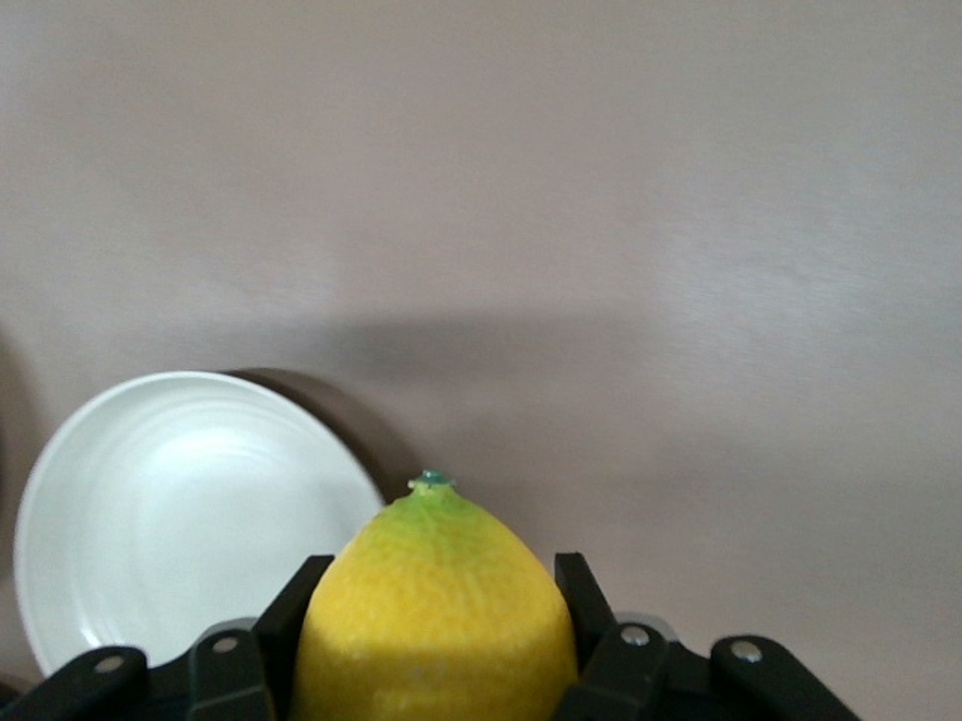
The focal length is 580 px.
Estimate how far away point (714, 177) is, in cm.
23.1
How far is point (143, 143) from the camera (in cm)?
27.6
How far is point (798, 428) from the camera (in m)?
0.233
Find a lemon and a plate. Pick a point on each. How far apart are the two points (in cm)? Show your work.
Lemon: at (436, 622), depth: about 10.4 cm
Plate: at (178, 499), depth: about 28.2 cm
Gap across the image: about 14.2 cm
Depth gap = 28.2 - 10.4 = 17.8 cm
Total distance = sqrt(gap across the image^2 + depth gap^2) = sqrt(14.2^2 + 17.8^2) = 22.8 cm
